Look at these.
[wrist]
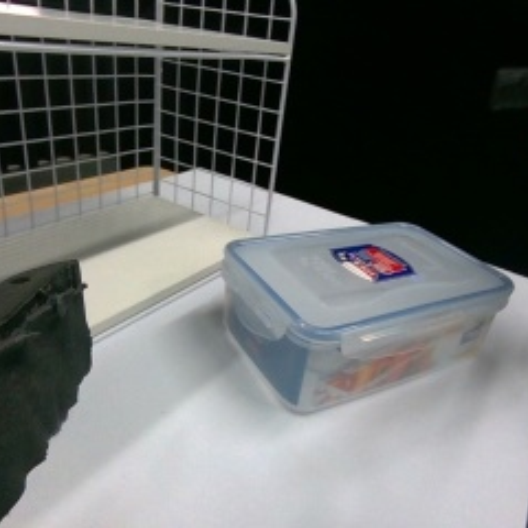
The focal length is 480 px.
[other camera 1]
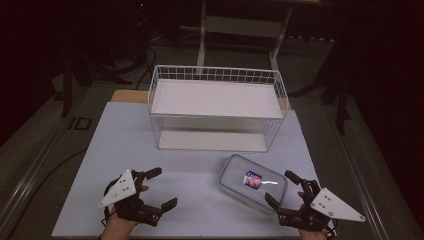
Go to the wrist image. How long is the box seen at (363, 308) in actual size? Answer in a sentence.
End to end, the box seen at (363, 308) spans about 0.198 meters.
